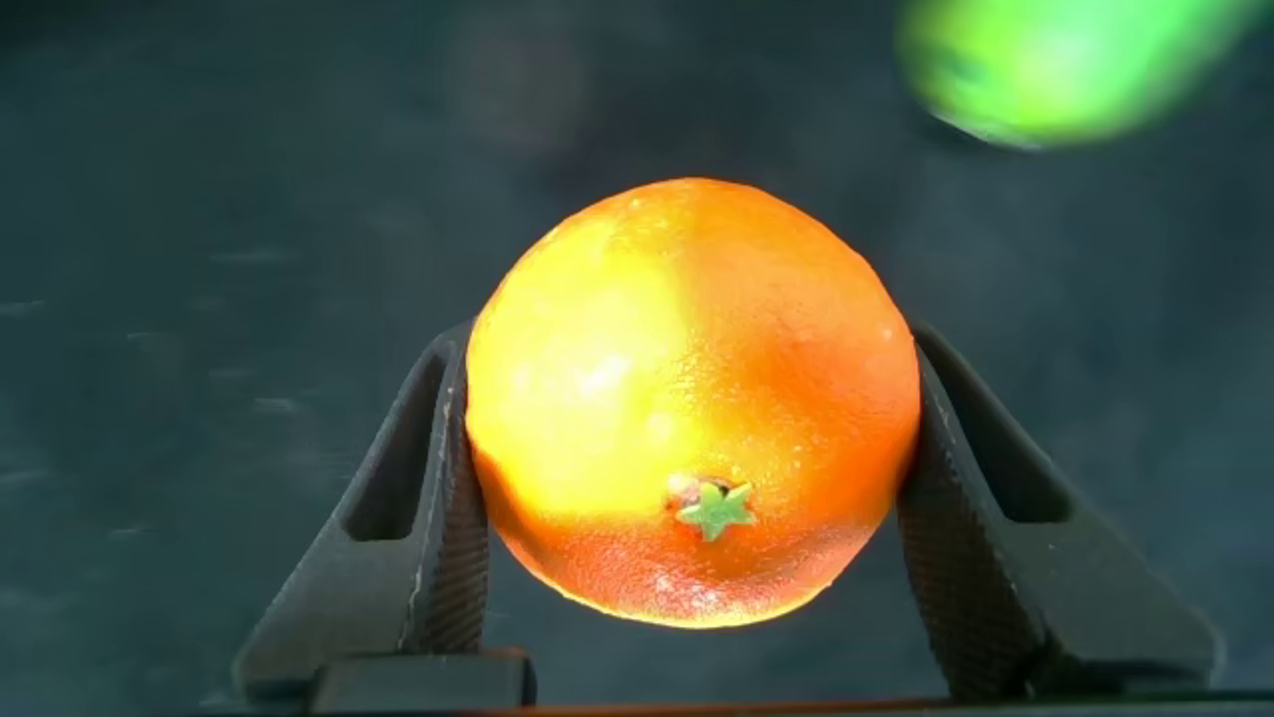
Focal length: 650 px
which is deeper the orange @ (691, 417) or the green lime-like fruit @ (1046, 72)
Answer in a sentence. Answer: From the camera's viewpoint, the farther of the orange @ (691, 417) and the green lime-like fruit @ (1046, 72) is the green lime-like fruit.
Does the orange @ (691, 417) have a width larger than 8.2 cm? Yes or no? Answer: no
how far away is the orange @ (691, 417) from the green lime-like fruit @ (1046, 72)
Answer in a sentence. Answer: The distance separating the green lime-like fruit @ (1046, 72) and the orange @ (691, 417) is roughly 0.142 m.
